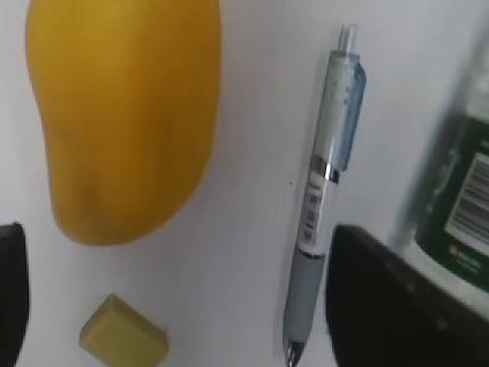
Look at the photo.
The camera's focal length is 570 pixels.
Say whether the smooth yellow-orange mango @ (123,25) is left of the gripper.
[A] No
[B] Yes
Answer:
B
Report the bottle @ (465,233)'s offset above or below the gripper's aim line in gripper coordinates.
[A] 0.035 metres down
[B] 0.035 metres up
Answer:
A
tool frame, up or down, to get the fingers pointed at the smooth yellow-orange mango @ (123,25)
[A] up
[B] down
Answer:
A
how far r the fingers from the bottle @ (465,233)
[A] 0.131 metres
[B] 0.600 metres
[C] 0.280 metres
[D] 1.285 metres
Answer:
A
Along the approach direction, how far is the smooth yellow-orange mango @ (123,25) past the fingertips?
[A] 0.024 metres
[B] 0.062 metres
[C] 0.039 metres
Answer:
B
